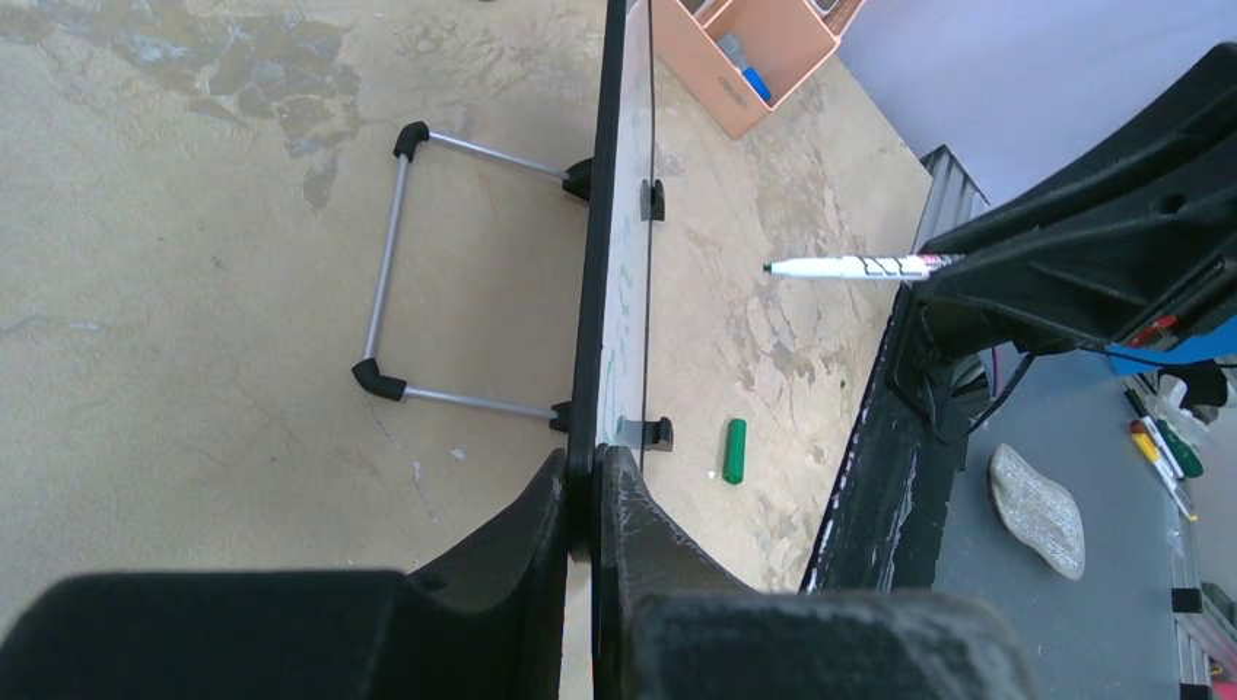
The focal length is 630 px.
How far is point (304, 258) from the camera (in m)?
0.29
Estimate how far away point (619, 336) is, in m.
0.18
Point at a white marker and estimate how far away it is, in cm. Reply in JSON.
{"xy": [912, 269], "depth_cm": 25.5}
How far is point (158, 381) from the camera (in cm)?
24.7
